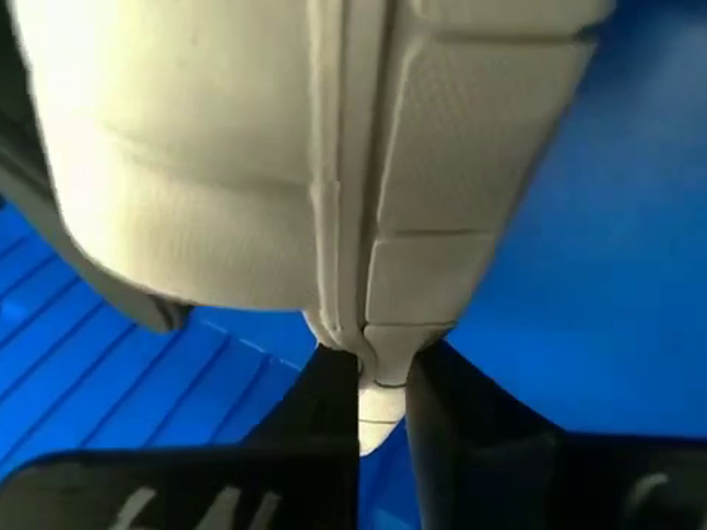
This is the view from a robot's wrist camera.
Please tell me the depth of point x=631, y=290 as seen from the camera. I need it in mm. 165 millimeters
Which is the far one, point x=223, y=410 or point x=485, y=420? point x=223, y=410
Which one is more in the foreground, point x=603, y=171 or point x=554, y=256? point x=603, y=171
